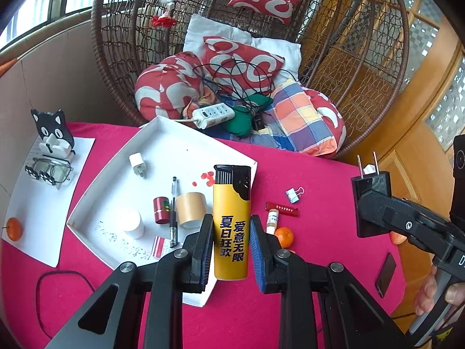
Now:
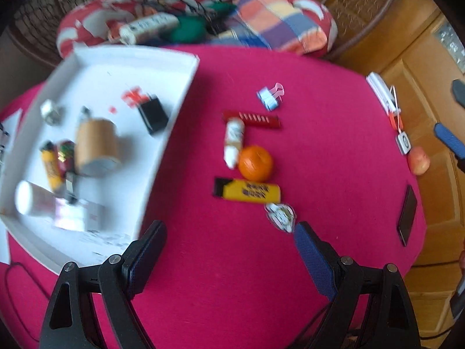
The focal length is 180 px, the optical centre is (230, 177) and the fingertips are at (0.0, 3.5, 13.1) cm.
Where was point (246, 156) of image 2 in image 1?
[279, 233]
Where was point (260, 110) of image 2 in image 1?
[287, 204]
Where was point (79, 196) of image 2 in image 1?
[177, 242]
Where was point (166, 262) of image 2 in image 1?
[225, 290]
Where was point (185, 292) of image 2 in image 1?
[232, 310]
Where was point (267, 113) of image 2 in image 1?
[292, 206]
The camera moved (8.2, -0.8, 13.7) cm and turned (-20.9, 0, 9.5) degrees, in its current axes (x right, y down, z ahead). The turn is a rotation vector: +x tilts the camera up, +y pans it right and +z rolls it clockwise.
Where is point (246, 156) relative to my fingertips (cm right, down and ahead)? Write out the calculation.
In image 1: (279, 233)
Lens distortion: too large to triangulate
Estimated depth ≈ 19.5 cm
Right of the camera = (x - centre x) × depth / focal length = (246 - 230) × 19.5 / 180 = 1.7 cm
Down from the camera = (y - centre y) × depth / focal length = (156 - 177) × 19.5 / 180 = -2.3 cm
From the fingertips = (right, down, depth) - fingertips = (1.7, -2.3, 19.5) - (0.0, 3.5, 13.1) = (1.7, -5.8, 6.4) cm
Between the fingers? no
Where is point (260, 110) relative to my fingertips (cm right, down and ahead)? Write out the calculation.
In image 1: (287, 204)
Lens distortion: too large to triangulate
Estimated depth ≈ 24.8 cm
Right of the camera ≈ 4.3 cm
Down from the camera ≈ -9.8 cm
From the fingertips = (right, down, depth) - fingertips = (4.3, -9.8, 24.8) - (0.0, 3.5, 13.1) = (4.3, -13.3, 11.7) cm
Between the fingers? no
